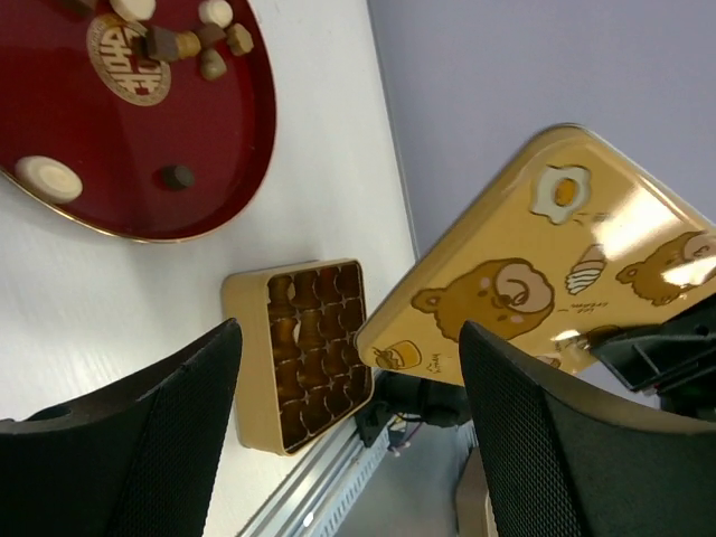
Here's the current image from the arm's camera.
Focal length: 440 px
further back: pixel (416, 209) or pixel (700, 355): pixel (416, 209)
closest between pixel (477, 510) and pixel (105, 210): pixel (105, 210)
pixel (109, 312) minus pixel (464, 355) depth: 19.8 centimeters
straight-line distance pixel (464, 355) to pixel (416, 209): 75.2 centimeters
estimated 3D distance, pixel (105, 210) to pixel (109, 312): 7.8 centimeters
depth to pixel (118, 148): 34.3 centimeters
